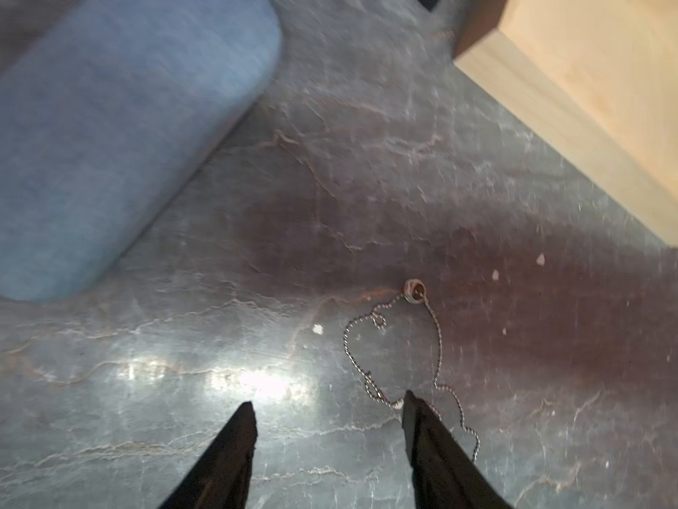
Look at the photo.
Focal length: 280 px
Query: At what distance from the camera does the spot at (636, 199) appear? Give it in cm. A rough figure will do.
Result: ~25 centimeters.
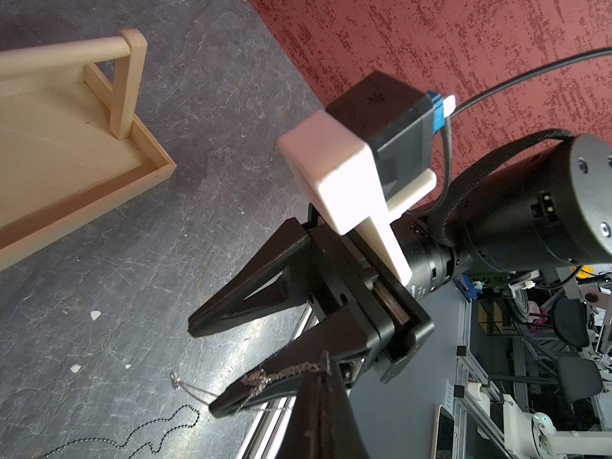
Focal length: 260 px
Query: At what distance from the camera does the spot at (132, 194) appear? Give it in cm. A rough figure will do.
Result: ~33 centimeters.
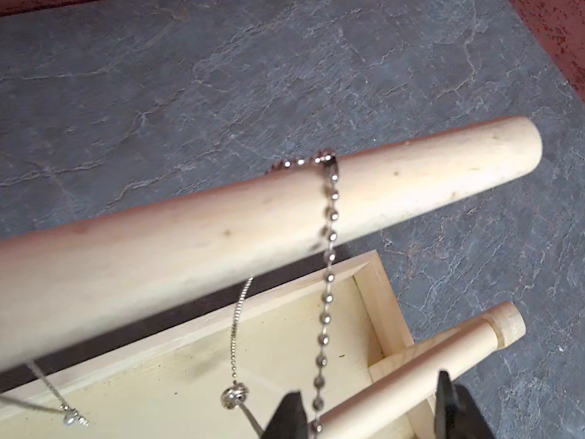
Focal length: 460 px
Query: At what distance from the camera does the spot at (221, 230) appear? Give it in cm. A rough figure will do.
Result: ~9 centimeters.
